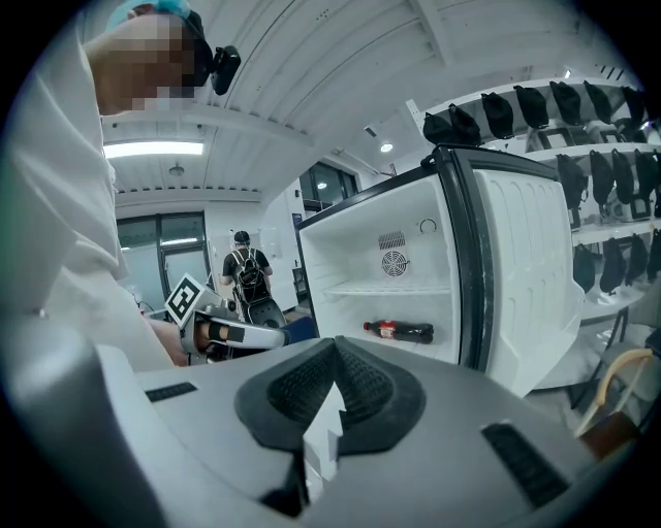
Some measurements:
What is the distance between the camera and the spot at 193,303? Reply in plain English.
The camera is separated from the spot at 193,303 by 16 cm.
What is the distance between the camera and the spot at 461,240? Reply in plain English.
The camera is separated from the spot at 461,240 by 17 cm.
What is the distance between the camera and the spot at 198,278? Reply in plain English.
The camera is separated from the spot at 198,278 by 236 cm.
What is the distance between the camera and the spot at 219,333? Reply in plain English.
The camera is separated from the spot at 219,333 by 16 cm.
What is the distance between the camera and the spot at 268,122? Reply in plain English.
The camera is separated from the spot at 268,122 by 139 cm.
